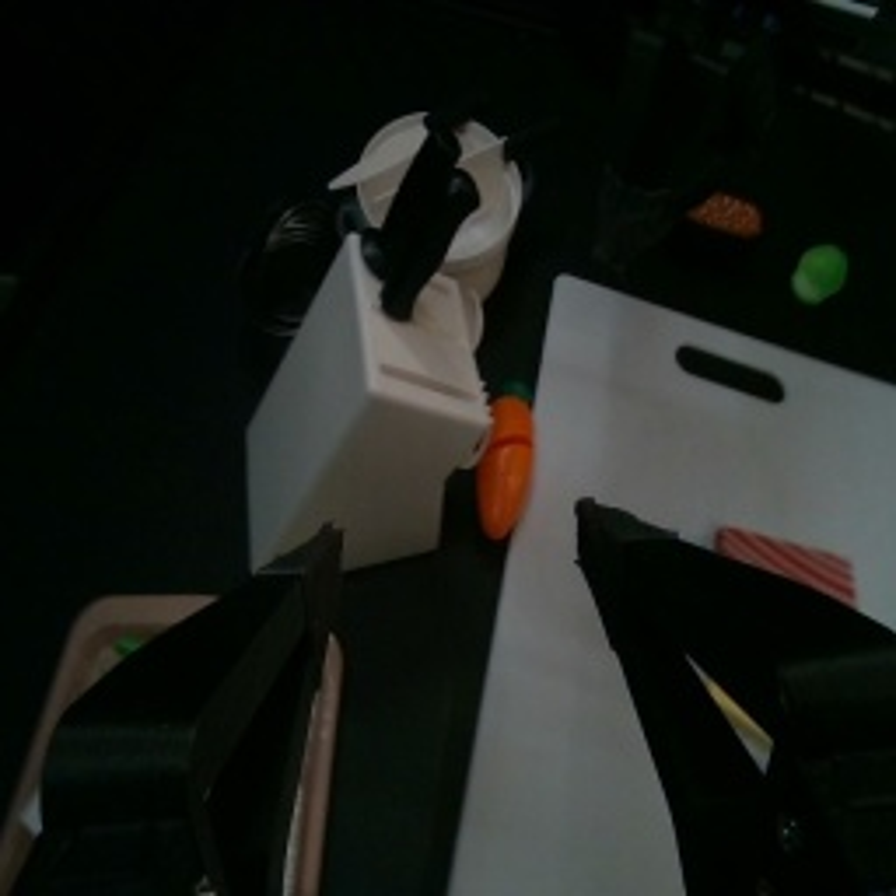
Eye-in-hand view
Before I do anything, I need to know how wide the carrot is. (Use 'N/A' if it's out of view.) Just about 0.032 m.
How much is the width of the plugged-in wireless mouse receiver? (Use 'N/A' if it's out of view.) N/A
